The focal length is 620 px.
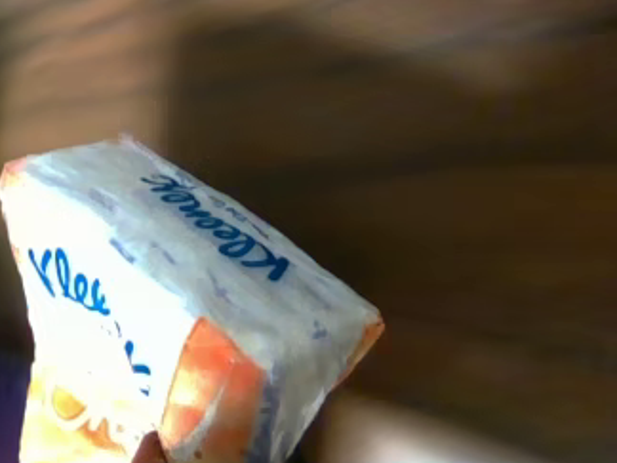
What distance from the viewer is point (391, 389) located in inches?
3.91

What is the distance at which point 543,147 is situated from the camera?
0.261ft

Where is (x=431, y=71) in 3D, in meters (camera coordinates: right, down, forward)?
(0.015, -0.021, 0.084)

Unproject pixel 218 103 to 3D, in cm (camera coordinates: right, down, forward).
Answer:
(-1.5, -2.1, 10.3)

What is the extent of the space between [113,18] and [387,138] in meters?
0.057

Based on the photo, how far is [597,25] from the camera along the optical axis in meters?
0.074

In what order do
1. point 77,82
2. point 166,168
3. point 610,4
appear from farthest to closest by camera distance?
1. point 77,82
2. point 166,168
3. point 610,4

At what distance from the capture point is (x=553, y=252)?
0.082 meters

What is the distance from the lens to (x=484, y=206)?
8.5 centimetres

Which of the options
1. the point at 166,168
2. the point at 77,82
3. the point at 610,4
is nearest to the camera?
the point at 610,4

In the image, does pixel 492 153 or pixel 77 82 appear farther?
pixel 77 82

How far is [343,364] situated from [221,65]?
0.053 meters

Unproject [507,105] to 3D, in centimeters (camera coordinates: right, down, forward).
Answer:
(2.4, -1.5, 8.0)

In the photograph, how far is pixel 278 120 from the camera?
0.098 meters

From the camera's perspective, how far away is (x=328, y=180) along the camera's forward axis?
96mm

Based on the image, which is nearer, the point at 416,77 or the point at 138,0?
the point at 416,77

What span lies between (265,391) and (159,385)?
16 mm

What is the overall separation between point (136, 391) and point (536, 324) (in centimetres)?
5.3

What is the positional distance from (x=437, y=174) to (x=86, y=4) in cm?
7.3

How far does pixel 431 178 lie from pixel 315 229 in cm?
2.0

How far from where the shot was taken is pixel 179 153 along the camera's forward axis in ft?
0.361

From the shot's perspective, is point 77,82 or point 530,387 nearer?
point 530,387

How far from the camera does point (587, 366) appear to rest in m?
0.083
